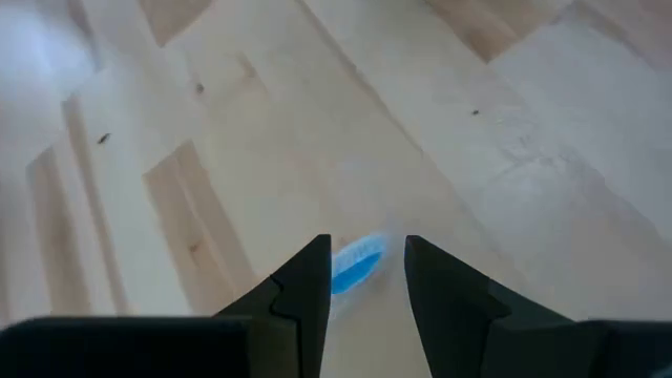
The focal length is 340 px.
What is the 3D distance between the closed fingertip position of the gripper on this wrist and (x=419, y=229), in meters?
0.036

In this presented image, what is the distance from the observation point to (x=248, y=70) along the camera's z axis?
188mm

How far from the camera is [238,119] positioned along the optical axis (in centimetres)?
18.2

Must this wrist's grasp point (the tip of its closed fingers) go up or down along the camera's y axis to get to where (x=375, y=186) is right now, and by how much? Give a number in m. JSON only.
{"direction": "up", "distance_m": 0.020}

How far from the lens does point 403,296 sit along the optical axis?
13.2 cm

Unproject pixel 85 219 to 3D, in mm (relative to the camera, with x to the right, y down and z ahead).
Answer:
(-152, 18, 205)

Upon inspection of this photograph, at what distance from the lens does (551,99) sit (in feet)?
0.429

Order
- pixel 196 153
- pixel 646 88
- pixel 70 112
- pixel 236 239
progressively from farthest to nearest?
pixel 70 112 > pixel 196 153 > pixel 236 239 > pixel 646 88

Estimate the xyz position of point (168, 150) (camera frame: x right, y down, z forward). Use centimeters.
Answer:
(-9.6, -2.2, 19.4)

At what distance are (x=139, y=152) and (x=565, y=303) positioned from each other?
223mm

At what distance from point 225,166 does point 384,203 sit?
0.087 meters

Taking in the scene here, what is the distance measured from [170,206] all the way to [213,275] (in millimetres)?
49

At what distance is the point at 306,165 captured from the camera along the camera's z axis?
0.528 ft

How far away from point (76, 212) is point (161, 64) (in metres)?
0.106

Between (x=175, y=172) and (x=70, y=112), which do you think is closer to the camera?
(x=175, y=172)

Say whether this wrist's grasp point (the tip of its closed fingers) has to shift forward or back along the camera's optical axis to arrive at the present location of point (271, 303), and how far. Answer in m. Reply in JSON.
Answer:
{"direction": "back", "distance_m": 0.046}

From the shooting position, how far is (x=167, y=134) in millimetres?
197

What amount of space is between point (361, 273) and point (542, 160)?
0.264 feet

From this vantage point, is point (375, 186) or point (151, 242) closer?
point (375, 186)

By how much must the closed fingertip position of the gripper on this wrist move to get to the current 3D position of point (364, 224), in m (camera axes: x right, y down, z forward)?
(0.002, -0.004, 0.035)

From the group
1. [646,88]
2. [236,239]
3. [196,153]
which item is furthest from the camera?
[196,153]

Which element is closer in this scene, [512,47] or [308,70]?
[512,47]

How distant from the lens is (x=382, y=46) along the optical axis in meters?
0.162

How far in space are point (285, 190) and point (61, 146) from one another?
17.9cm

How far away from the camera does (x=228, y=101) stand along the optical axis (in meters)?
0.187

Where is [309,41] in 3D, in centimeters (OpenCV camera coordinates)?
(-1.4, -7.8, 17.8)

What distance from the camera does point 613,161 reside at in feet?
0.390
